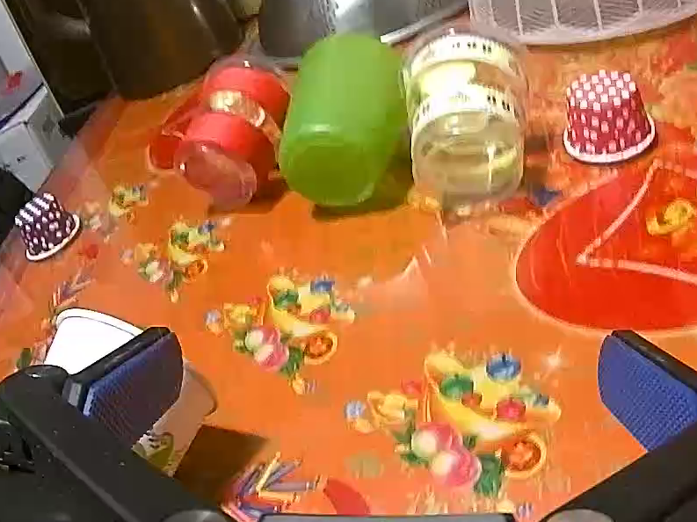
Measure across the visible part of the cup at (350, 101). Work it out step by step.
Real size ~ 9.9 cm
Endpoints: (327, 205), (366, 35)
Apparent size = sqrt((366 - 327)**2 + (205 - 35)**2) = 174 px
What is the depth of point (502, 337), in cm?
25.3
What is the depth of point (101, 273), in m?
0.391
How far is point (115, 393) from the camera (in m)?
0.099
